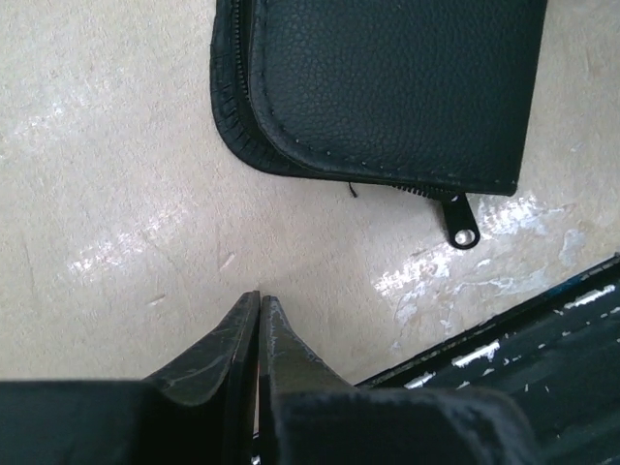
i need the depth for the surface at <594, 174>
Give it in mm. 155 mm
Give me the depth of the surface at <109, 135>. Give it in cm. 14.6 cm
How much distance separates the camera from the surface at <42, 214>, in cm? 14.7 cm
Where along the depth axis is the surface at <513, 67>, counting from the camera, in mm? 127 mm
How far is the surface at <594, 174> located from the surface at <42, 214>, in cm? 20.2 cm
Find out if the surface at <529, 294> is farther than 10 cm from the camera Yes
